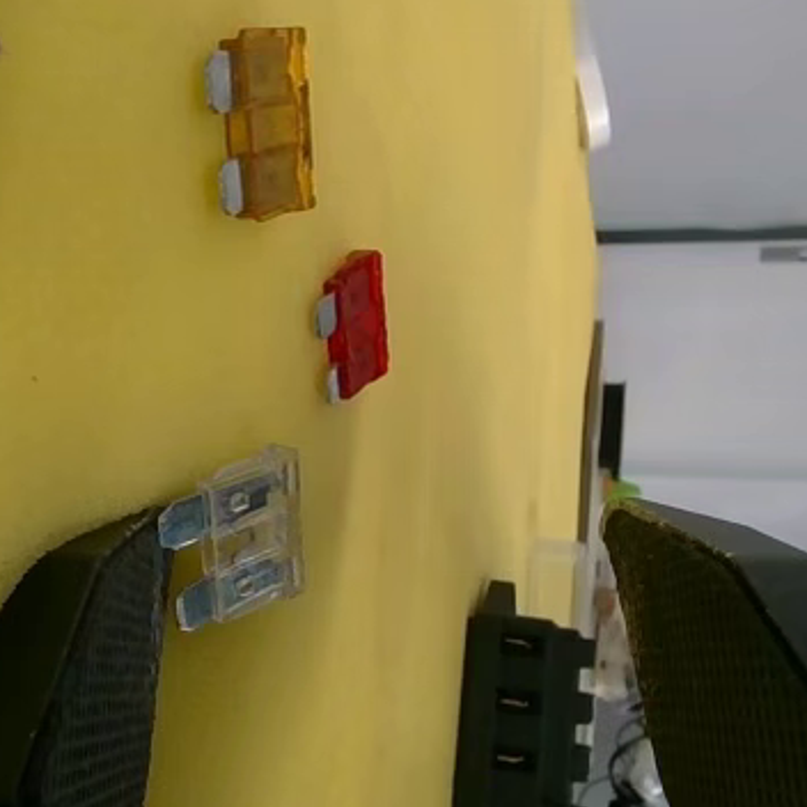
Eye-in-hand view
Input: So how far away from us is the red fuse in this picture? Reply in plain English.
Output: The distance between the camera and the red fuse comes out to 13.0 cm.
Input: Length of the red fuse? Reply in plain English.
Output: End to end, the red fuse spans about 2.0 cm.
